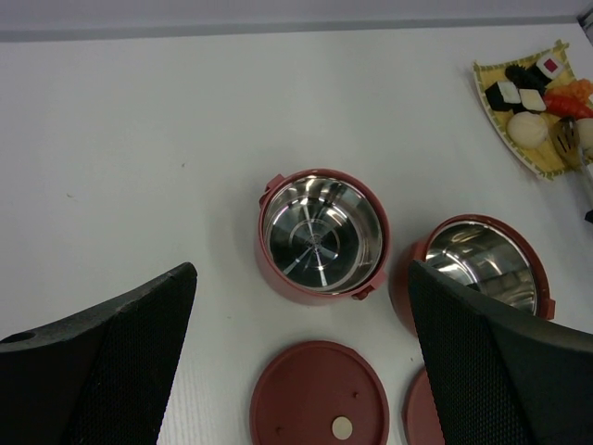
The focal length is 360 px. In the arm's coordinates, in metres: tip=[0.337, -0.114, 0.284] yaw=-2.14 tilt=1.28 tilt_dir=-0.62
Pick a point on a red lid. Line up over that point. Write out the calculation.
Red lid: at (318, 394)
Where the gripper would land: (257, 334)
Offset right in the picture ≈ 0.066 m
Offset up in the picture ≈ -0.060 m
Picture right, in the arm's axes = (cos(yaw), sin(yaw)) = (cos(-2.14), sin(-2.14)) = (-0.539, -0.842)
Picture up, in the arm's axes = (-sin(yaw), cos(yaw)) = (0.842, -0.539)
Move = offset right × picture right + offset up × picture up = 0.066 × (-0.539, -0.842) + (-0.060) × (0.842, -0.539) = (-0.086, -0.023) m
Goal = tip + move = (0.337, -0.114) + (-0.086, -0.023) = (0.251, -0.137) m
Length of the move = √((-0.086)² + (-0.023)²) = 0.089 m
Lined up already (within 0.02 m)? 0.089 ≥ 0.02, so no
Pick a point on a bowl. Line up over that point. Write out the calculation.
Bowl: at (480, 252)
Where the gripper would land: (257, 334)
Offset right in the picture ≈ 0.253 m
Offset up in the picture ≈ 0.091 m
Picture right, in the arm's axes = (cos(yaw), sin(yaw)) = (cos(-2.14), sin(-2.14)) = (-0.539, -0.842)
Picture up, in the arm's axes = (-sin(yaw), cos(yaw)) = (0.842, -0.539)
Move = offset right × picture right + offset up × picture up = 0.253 × (-0.539, -0.842) + 0.091 × (0.842, -0.539) = (-0.060, -0.262) m
Goal = tip + move = (0.337, -0.114) + (-0.060, -0.262) = (0.277, -0.376) m
Length of the move = √((-0.060)² + (-0.262)²) = 0.269 m
Lined up already (within 0.02 m)? 0.269 ≥ 0.02, so no
